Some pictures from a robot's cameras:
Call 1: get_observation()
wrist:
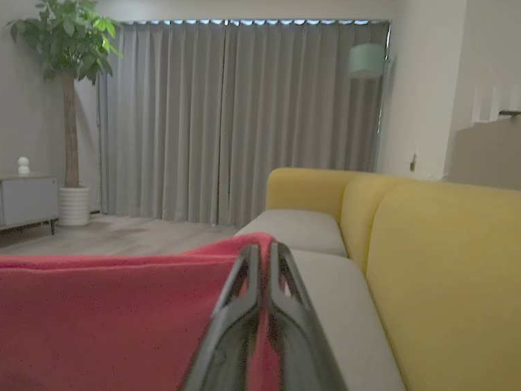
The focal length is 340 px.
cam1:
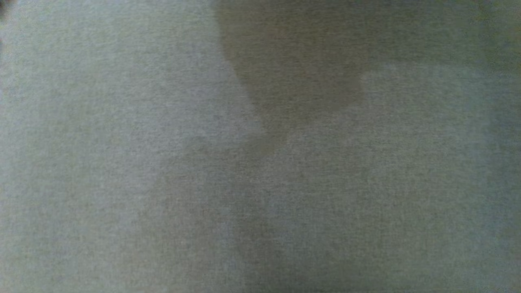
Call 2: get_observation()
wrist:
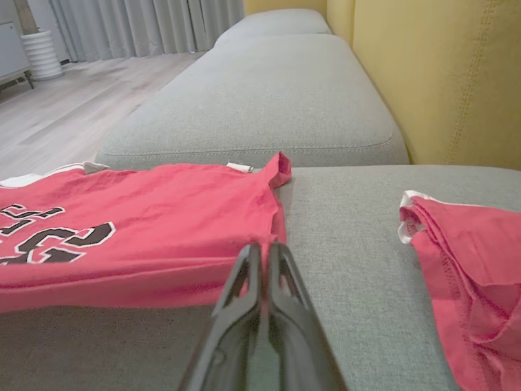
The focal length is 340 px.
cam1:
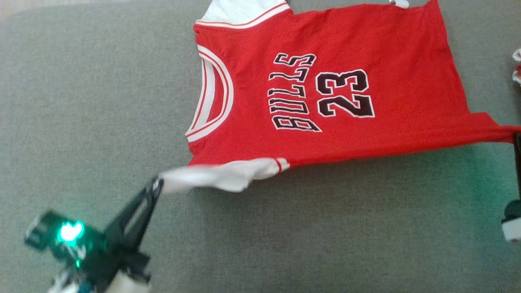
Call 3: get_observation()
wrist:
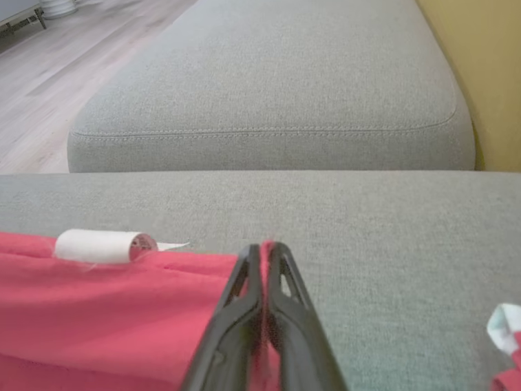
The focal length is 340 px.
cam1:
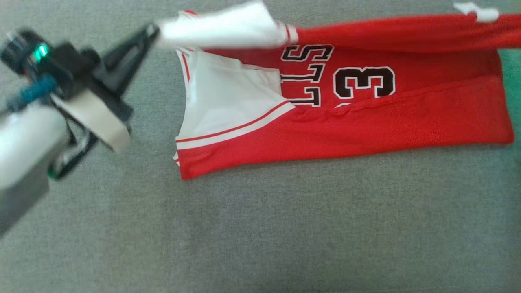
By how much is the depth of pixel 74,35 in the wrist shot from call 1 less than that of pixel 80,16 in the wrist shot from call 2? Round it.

2 feet

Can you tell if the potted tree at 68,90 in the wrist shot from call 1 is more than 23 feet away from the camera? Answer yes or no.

no

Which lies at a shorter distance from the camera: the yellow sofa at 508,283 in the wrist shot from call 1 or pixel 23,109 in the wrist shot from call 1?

the yellow sofa at 508,283 in the wrist shot from call 1

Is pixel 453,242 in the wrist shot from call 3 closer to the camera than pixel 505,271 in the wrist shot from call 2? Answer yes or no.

no

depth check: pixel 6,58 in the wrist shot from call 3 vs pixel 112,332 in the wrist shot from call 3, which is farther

pixel 6,58 in the wrist shot from call 3

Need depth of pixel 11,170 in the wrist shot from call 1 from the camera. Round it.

around 9 feet

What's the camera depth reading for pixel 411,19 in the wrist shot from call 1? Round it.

around 8 feet

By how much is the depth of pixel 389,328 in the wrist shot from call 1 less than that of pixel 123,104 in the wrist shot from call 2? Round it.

4 feet

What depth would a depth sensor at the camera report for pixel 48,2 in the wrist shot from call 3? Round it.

around 9 feet

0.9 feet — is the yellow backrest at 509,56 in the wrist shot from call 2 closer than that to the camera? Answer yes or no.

no

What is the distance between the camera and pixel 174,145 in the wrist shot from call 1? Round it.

around 12 feet

